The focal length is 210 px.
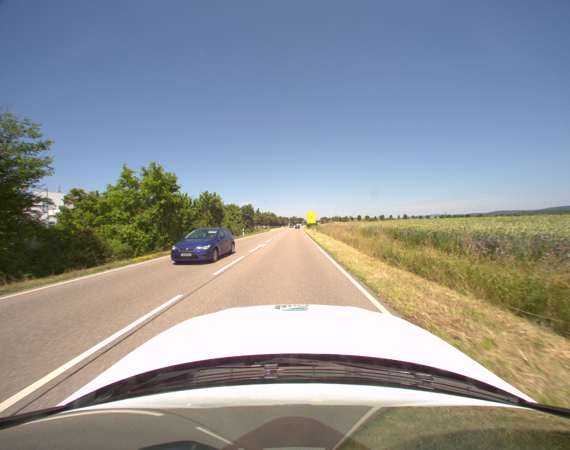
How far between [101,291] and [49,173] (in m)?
5.88

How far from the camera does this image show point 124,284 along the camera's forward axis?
5.61 meters

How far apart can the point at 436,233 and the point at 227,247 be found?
9696mm

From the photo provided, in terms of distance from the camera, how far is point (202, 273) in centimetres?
688

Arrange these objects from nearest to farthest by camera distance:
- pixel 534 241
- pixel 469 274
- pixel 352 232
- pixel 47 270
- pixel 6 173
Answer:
pixel 469 274, pixel 534 241, pixel 6 173, pixel 47 270, pixel 352 232

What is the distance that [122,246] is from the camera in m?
11.3

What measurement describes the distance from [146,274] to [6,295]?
2.75m

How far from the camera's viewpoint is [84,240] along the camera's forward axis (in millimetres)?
9497

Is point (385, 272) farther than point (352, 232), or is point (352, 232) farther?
point (352, 232)

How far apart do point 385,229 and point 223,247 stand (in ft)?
32.9

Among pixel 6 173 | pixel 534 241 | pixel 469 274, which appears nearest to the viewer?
pixel 469 274

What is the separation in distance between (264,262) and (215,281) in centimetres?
304

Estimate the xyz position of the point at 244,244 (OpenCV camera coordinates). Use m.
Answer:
(-3.52, 1.63, 16.85)

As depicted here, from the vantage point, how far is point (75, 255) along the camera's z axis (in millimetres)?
8713

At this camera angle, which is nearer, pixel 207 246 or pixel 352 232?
pixel 207 246

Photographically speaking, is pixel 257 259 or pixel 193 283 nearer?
pixel 193 283

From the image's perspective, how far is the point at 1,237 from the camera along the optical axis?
21.5 feet

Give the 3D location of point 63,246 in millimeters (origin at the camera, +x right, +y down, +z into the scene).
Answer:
(-9420, 929, 8896)

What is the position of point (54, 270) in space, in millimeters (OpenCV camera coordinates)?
(-8798, 1740, 7996)

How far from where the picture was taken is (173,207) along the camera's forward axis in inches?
625

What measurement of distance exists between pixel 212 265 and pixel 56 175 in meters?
6.61

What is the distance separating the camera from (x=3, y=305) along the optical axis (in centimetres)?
427

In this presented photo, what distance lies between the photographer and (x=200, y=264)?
8.50 meters
